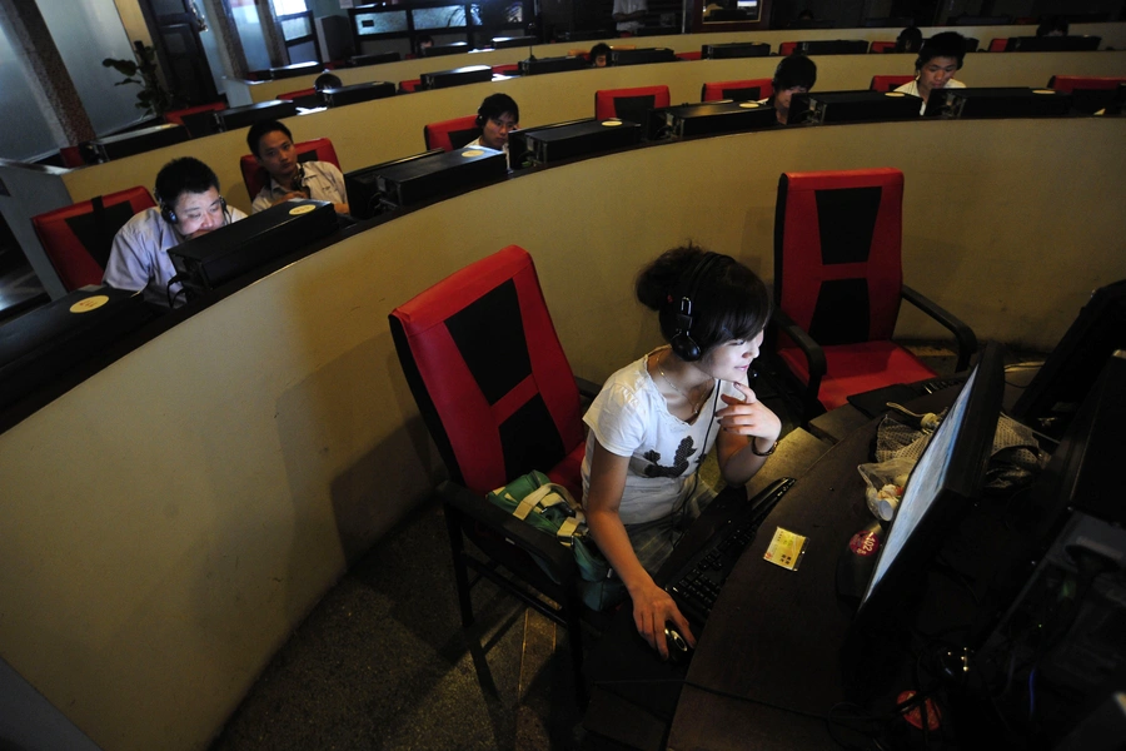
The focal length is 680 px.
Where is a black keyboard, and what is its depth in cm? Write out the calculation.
Location: (722, 555)
Edges: (681, 611), (782, 477)
Size in pixels = √((782 - 681)² + (611 - 477)²) = 168 px
True size ≈ 28.2 cm
Distance = focal length × true size / size in pixels = 680 × 28.2 / 168 = 114.1 cm
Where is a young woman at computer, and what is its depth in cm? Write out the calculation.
Location: (677, 422)
Edges: (639, 632), (718, 257)
Size in pixels = √((718 - 639)² + (632 - 257)²) = 383 px
True size ≈ 68.8 cm
Distance = focal length × true size / size in pixels = 680 × 68.8 / 383 = 122.2 cm
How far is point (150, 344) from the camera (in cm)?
114.8
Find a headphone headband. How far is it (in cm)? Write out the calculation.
Location: (687, 308)
Edges: (679, 357), (705, 253)
Size in pixels = √((705 - 679)² + (357 - 253)²) = 107 px
True size ≈ 17.6 cm
Distance = focal length × true size / size in pixels = 680 × 17.6 / 107 = 111.9 cm
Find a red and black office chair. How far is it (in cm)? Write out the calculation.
Location: (498, 422)
Edges: (468, 268), (581, 700)
Size in pixels = √((581 - 468)² + (700 - 268)²) = 447 px
True size ≈ 90.0 cm
Distance = focal length × true size / size in pixels = 680 × 90.0 / 447 = 136.9 cm
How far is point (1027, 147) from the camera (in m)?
2.305
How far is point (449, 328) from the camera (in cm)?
126.0
